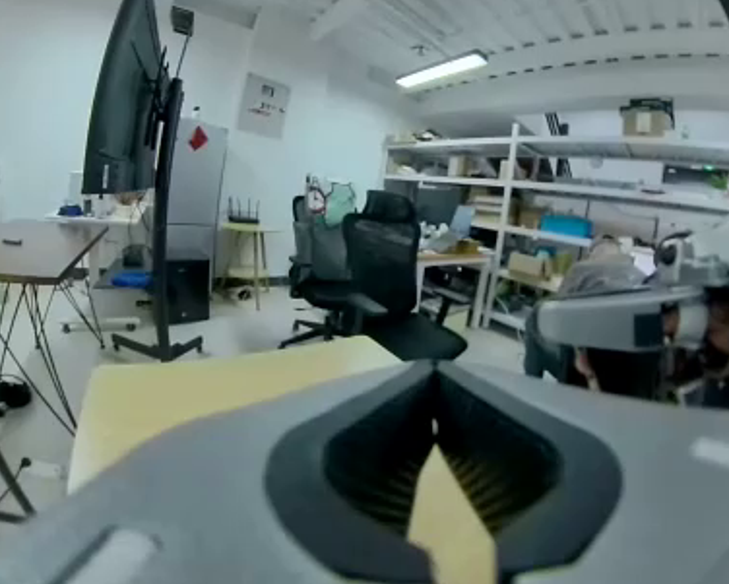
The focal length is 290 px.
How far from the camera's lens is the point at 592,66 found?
1.661m

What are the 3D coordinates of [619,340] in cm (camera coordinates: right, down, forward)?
(14.7, 3.8, 13.7)

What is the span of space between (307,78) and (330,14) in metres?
0.726

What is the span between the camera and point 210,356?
1.830 metres

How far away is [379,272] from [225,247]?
5.824ft

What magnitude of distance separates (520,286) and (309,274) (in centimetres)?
221.2

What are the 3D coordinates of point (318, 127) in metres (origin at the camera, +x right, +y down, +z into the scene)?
(-0.558, -1.755, 2.868)

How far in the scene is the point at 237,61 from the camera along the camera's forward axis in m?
2.249

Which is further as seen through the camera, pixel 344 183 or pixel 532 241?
pixel 532 241

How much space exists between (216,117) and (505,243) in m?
3.030

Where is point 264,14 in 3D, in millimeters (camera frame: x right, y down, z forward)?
(-1161, -2639, 2085)

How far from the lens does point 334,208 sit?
194.6 cm

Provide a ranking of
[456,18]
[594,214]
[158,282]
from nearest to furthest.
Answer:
[158,282], [456,18], [594,214]

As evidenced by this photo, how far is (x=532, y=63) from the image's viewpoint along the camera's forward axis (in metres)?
1.914

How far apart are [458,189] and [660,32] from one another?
7.422 ft

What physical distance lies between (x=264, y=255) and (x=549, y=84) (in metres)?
3.377

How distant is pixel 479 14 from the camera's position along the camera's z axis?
63.53 inches

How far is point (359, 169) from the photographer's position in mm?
3358

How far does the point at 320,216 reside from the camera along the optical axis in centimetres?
189.2

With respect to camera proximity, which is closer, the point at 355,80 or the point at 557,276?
the point at 557,276

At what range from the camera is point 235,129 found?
7.940ft

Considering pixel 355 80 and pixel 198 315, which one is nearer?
pixel 198 315

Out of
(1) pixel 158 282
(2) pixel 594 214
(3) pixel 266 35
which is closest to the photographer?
(1) pixel 158 282
